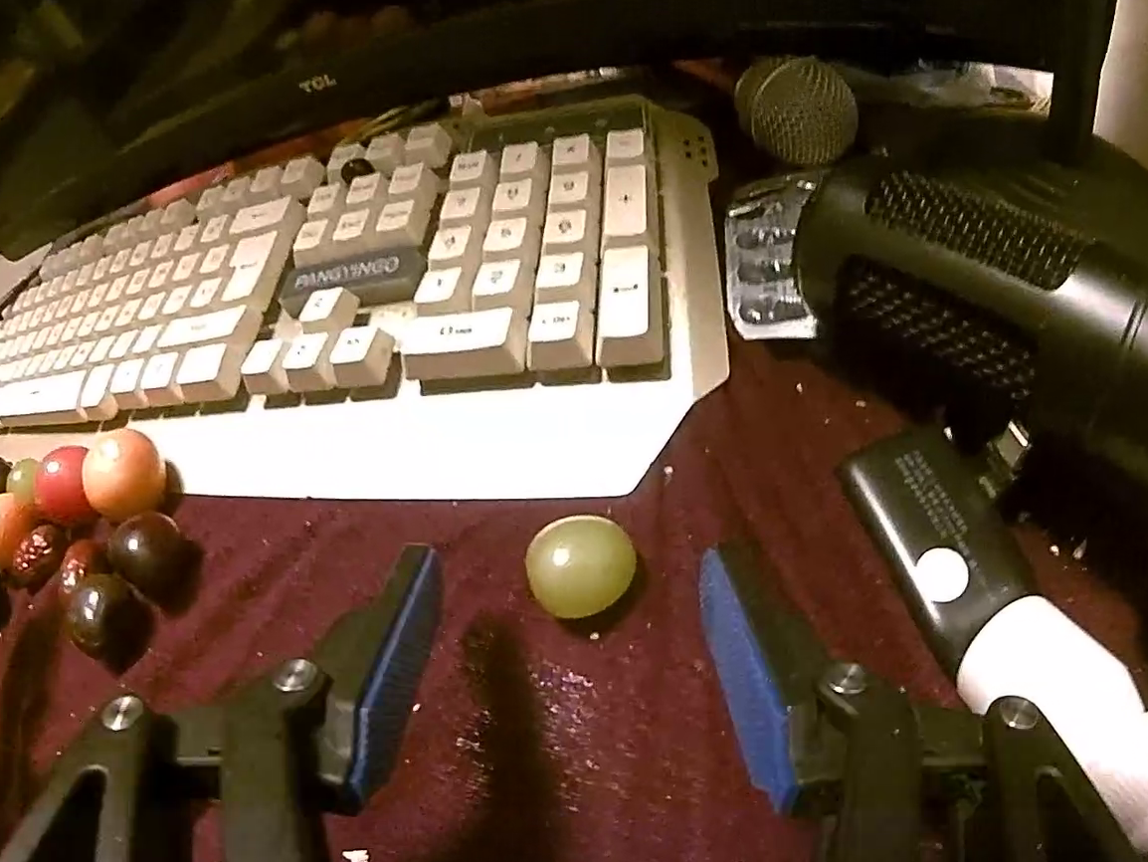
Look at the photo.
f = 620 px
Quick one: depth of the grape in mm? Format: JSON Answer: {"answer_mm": 122}
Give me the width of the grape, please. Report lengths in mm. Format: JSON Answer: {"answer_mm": 24}
